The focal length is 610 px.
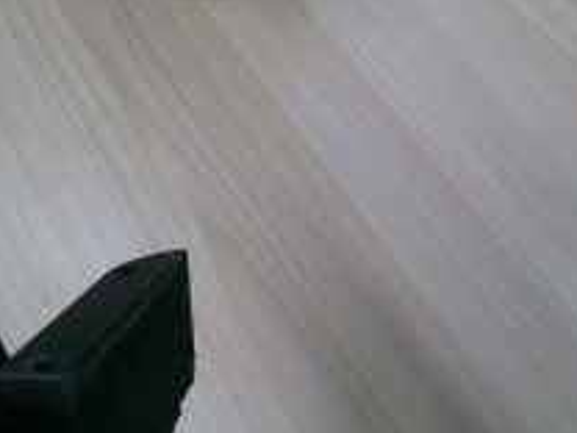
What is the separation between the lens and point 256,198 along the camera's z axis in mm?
187

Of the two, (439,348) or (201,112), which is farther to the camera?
(201,112)

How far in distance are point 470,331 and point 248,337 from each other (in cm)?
6.3

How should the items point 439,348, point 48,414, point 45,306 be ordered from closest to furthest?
point 48,414 < point 439,348 < point 45,306

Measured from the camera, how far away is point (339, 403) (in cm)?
16.4

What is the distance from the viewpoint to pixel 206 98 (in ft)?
0.659

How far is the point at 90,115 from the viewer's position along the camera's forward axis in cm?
20.6

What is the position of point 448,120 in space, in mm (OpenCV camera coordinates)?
(50, -30, 184)

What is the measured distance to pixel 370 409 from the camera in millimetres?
162

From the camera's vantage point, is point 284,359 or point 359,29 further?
point 359,29

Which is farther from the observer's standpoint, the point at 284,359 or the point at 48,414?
the point at 284,359

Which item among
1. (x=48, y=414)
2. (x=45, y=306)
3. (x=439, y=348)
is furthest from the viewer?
(x=45, y=306)

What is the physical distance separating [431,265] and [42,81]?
0.142m

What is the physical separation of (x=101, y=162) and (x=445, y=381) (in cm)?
12.6

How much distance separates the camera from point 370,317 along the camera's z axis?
170 millimetres

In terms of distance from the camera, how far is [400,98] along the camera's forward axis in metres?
0.189

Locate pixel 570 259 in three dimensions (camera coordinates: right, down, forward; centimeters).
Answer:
(8.1, 1.2, 16.4)

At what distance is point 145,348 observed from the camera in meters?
0.082

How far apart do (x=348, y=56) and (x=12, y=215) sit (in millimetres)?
117

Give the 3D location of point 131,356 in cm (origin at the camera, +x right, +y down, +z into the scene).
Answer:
(-1.9, 1.8, 7.7)

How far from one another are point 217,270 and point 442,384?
2.86 inches

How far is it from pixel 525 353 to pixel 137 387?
4.63 inches

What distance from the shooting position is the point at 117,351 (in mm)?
74
